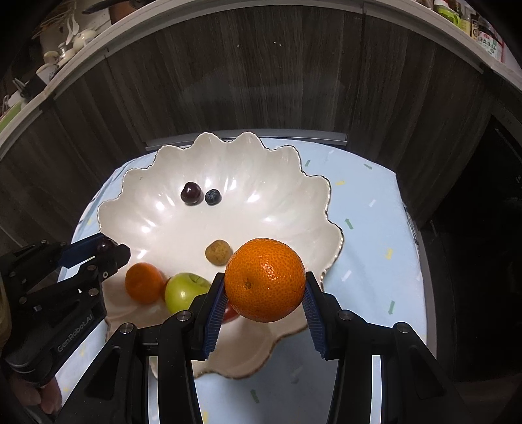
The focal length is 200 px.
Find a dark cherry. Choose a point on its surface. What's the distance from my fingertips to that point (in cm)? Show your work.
Where the fingertips would meet: at (265, 280), depth ~ 12.9 cm
Dark cherry: at (191, 193), depth ~ 25.5 cm
Forward = object depth - fingertip depth = 25.5 - 12.9 = 12.6 cm
Right of the fingertips ~ -9.8 cm
Down from the fingertips ~ -7.8 cm
Total distance = sqrt(forward**2 + right**2 + down**2) = sqrt(12.6**2 + (-9.8)**2 + (-7.8)**2) = 17.8 cm
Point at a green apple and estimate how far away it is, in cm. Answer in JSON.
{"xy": [183, 286], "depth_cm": 16.1}
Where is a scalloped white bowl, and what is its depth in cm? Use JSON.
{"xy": [270, 199], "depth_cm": 24.6}
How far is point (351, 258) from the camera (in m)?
0.212
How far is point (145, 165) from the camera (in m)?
0.344
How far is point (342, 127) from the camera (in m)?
0.423
